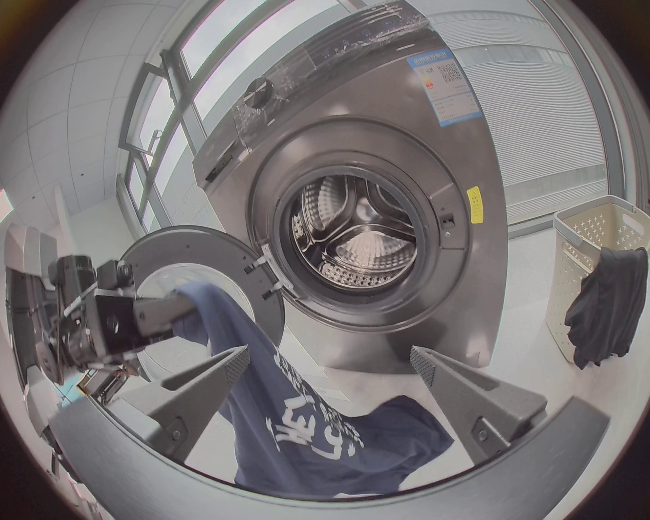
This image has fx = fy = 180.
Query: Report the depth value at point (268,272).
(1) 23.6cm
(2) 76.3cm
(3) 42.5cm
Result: 3
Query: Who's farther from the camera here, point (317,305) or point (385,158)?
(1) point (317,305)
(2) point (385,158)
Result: 1
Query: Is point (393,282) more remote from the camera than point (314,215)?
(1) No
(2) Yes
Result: 1
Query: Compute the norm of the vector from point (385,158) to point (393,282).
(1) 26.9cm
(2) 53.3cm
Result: 1
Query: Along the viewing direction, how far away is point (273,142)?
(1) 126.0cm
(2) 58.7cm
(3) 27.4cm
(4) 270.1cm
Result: 3
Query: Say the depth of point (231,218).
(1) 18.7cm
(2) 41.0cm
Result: 2
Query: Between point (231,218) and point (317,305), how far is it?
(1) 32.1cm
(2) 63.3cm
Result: 1
